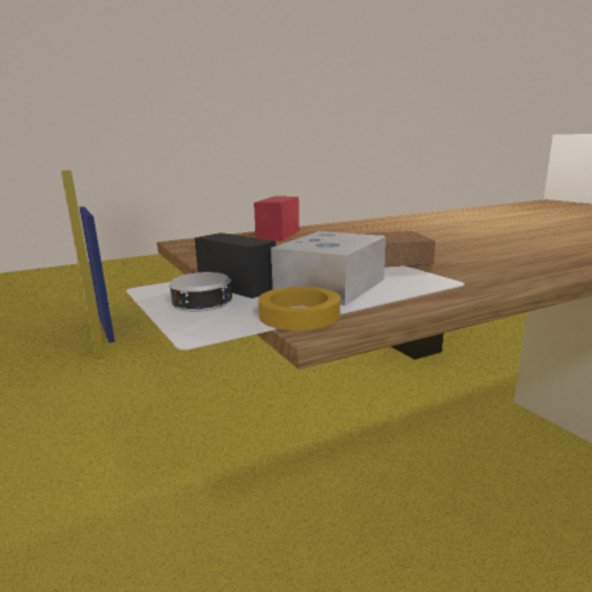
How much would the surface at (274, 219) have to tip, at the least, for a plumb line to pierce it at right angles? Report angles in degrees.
About 90 deg.

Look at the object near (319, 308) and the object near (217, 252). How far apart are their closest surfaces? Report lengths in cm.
About 4.9 centimetres.

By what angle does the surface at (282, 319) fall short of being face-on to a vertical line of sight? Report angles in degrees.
About 90 deg.

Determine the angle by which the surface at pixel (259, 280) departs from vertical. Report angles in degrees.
About 0 deg.

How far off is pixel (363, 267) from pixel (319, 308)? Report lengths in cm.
About 14.8 centimetres.

